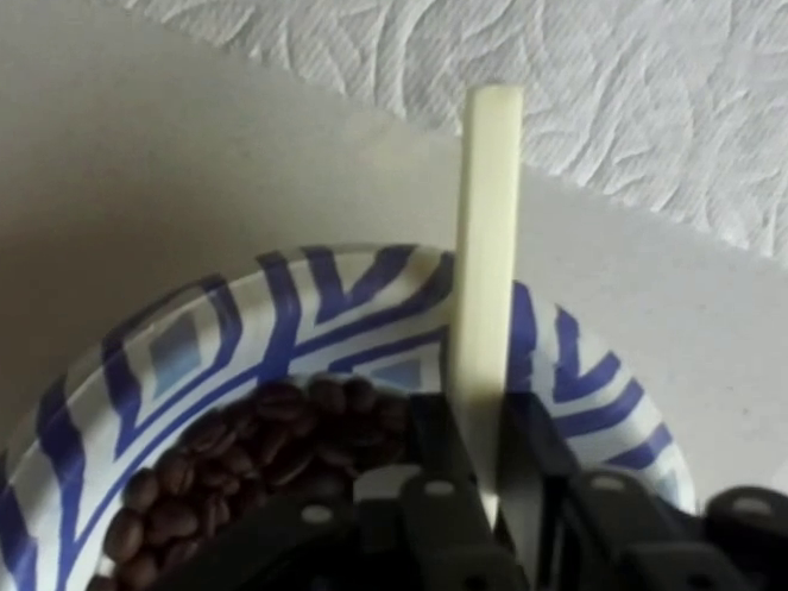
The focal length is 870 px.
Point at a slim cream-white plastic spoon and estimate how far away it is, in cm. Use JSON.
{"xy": [485, 276], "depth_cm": 15.2}
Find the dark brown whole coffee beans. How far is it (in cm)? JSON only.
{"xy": [244, 458], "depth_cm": 17.6}
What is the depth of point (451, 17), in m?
0.187
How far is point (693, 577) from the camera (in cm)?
9.9
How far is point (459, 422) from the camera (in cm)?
15.6
